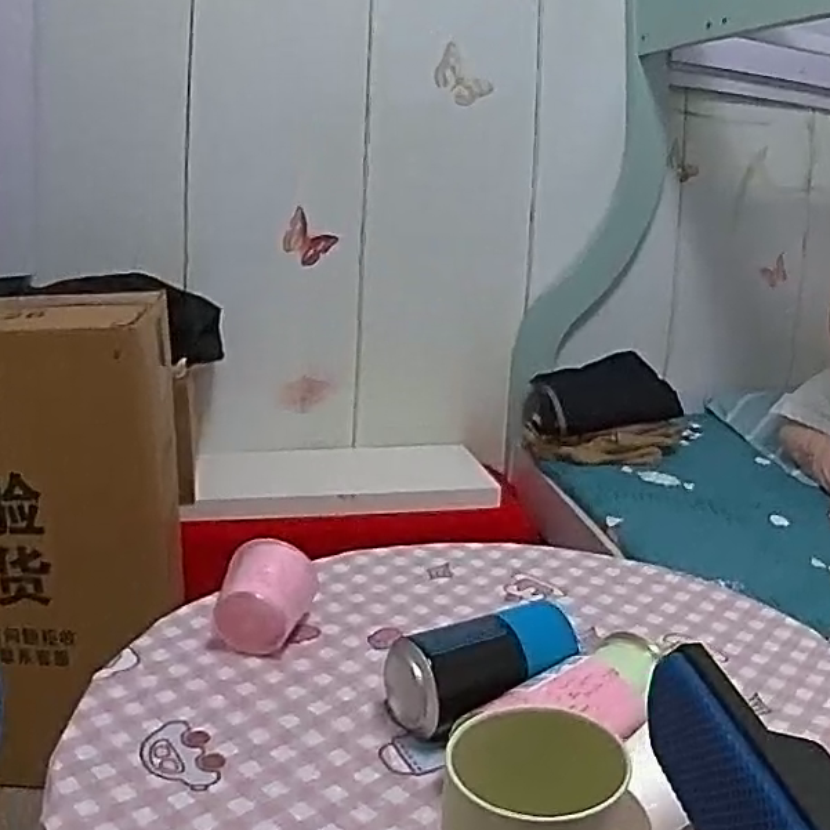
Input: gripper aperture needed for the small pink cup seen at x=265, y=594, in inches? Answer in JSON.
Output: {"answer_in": 2.4}
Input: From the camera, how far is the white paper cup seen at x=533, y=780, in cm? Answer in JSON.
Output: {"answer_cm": 35.1}
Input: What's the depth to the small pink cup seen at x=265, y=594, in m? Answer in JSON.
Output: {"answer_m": 0.571}
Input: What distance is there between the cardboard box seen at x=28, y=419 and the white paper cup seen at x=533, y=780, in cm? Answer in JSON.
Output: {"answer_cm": 97.2}
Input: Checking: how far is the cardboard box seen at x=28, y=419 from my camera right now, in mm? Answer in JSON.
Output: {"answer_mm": 1159}
